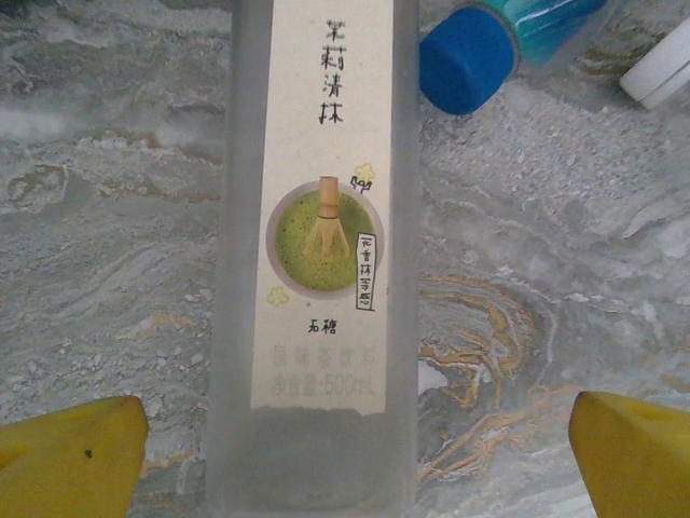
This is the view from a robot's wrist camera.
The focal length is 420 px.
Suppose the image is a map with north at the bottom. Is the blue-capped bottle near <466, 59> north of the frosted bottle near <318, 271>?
no
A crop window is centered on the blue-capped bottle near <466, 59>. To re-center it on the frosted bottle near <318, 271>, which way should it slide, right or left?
left
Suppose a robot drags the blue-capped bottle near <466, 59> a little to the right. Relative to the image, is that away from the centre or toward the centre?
away from the centre
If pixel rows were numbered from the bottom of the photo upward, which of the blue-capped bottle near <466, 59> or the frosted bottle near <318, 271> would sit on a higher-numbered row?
the blue-capped bottle
